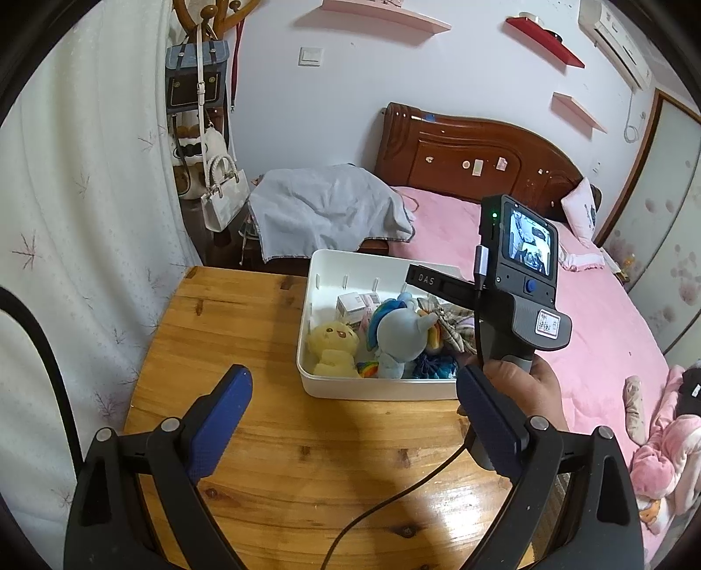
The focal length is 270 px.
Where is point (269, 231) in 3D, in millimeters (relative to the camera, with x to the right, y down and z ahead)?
(-257, -191, 799)

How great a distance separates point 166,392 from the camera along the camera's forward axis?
32.2 centimetres

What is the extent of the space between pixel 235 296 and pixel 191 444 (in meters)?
0.446

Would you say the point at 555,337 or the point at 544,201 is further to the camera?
the point at 544,201

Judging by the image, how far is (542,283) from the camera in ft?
0.590

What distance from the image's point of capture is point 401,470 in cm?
31.0

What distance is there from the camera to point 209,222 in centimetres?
77.7

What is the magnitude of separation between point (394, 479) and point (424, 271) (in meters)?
0.281

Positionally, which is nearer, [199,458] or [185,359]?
[199,458]

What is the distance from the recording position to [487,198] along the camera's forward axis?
0.194 metres

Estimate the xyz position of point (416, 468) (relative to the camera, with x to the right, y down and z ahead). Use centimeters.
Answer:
(9.2, 24.6, 31.4)

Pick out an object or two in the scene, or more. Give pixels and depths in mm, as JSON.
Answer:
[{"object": "wooden table", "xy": [228, 316], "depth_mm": 442}]

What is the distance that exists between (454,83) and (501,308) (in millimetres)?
1256

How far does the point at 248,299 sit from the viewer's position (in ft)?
1.554

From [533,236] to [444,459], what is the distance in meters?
0.325

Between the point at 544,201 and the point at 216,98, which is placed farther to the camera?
the point at 544,201

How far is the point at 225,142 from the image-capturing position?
2.397 ft

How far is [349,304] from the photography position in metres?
0.422
